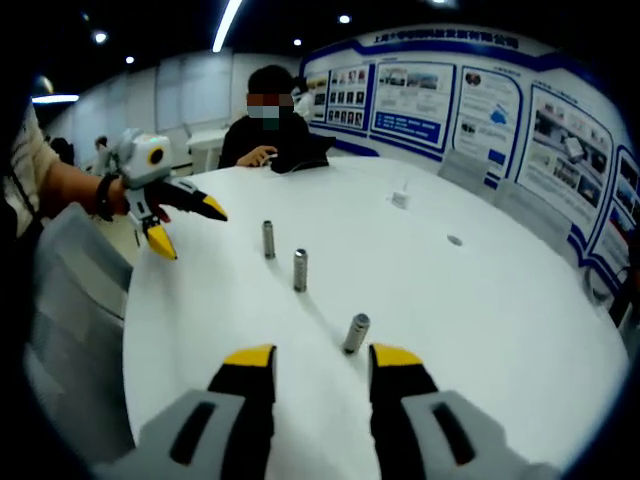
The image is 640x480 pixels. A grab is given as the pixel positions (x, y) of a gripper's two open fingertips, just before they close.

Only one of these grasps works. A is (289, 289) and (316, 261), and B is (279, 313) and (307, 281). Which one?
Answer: A

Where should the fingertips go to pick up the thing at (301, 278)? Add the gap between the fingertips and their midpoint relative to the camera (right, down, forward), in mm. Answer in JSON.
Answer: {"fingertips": [[288, 283], [311, 262]], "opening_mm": 45, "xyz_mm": [-27, 30, 243]}

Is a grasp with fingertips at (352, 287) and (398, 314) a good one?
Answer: No

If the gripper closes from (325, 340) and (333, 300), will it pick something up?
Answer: No

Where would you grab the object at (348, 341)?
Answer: [[329, 321], [382, 354]]

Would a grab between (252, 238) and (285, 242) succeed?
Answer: Yes

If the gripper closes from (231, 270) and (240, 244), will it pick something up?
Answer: No

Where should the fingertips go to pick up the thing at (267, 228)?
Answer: [[251, 238], [286, 243]]

